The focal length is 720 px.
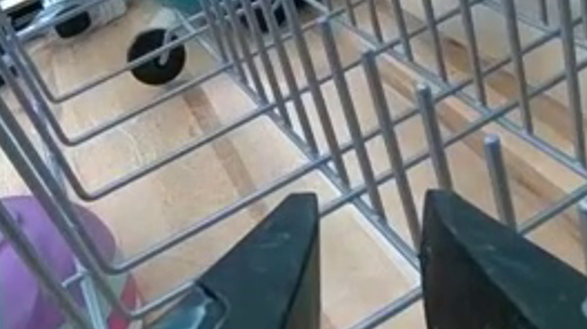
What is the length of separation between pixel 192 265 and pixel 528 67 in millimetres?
226

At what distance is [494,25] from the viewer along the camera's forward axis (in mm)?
469

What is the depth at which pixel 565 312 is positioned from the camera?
0.227 feet

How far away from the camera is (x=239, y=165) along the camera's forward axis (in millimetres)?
439

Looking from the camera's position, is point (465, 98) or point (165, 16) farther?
point (165, 16)

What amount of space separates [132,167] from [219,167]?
0.064m

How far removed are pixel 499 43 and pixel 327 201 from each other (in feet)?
0.527

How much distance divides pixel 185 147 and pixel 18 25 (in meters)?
0.372

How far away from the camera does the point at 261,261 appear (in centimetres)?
8.0

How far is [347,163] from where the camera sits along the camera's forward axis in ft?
1.338

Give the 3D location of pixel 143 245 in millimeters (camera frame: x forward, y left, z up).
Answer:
(408, 83, -44)

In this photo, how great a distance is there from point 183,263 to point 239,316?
1.060 feet

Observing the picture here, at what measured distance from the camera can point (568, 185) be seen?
34.5cm

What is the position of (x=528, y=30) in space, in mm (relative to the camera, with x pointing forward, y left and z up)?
(454, -151, 87)

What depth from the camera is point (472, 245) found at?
3.36 inches

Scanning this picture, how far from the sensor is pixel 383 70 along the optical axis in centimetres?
47.0

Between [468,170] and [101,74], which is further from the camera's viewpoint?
[101,74]

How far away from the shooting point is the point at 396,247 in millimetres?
338

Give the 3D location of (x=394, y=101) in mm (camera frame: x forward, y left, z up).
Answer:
(440, -62, 40)

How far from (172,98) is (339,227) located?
20.5 centimetres
